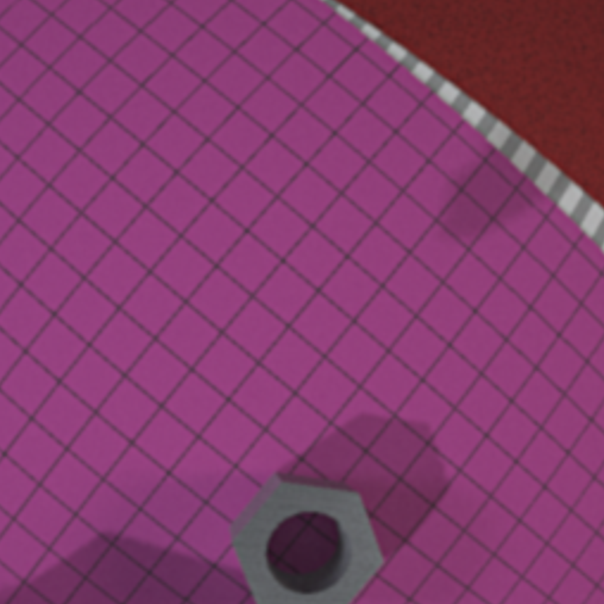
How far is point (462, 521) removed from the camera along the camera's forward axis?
212 millimetres

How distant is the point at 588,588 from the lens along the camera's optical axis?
0.215 meters

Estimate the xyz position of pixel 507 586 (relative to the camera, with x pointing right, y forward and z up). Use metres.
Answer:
(0.070, 0.211, -0.096)

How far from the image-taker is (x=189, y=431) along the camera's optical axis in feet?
0.665

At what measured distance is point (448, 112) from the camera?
0.225 metres

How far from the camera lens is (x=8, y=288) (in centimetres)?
19.9

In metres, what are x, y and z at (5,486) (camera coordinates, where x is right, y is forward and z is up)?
(-0.092, 0.193, -0.055)

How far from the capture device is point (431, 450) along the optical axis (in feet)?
0.697

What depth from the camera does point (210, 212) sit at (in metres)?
0.210

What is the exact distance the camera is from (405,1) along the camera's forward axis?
118.9 cm

